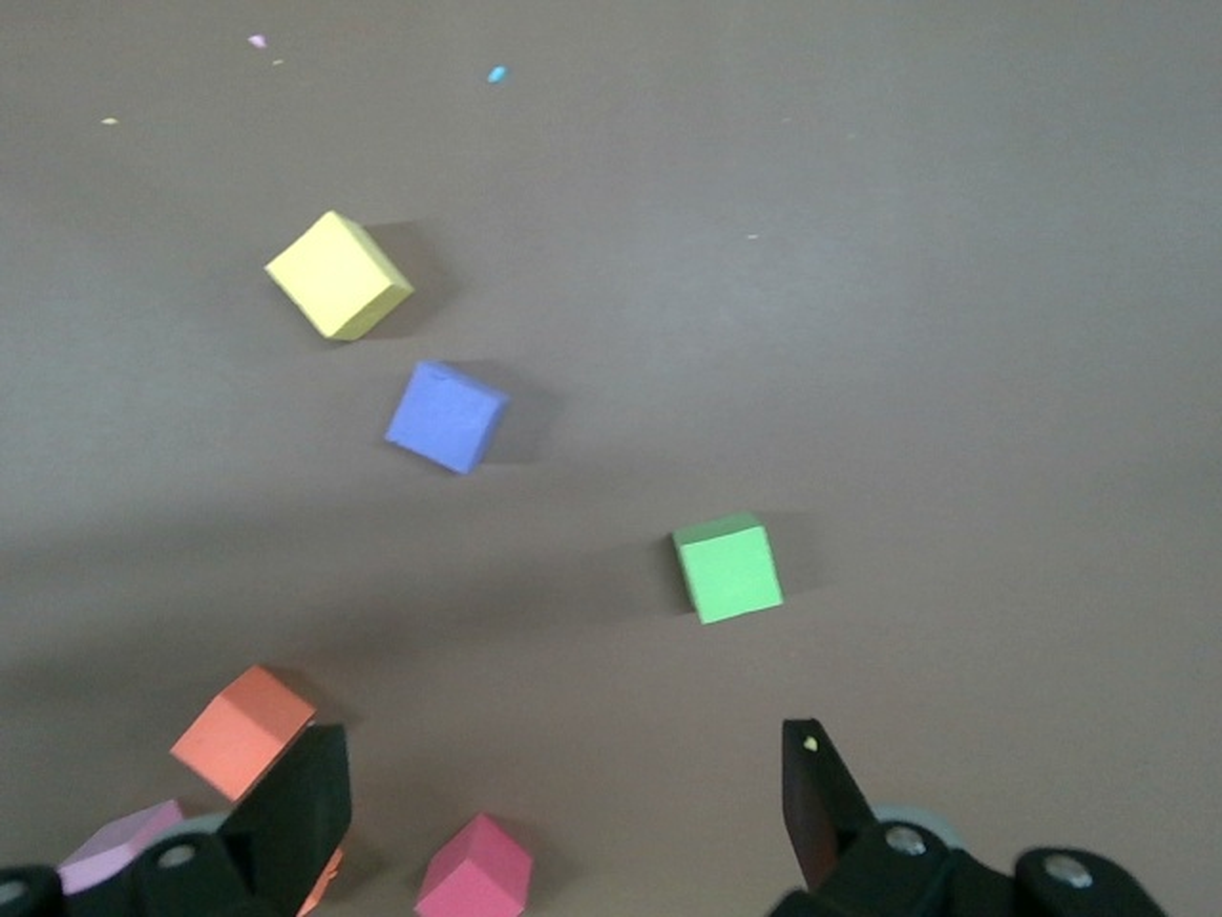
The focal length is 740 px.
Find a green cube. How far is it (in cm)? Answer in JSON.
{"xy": [728, 568], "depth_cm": 52.2}
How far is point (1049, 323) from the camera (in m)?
0.556
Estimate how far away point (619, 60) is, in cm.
53.5
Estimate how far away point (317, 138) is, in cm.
54.4
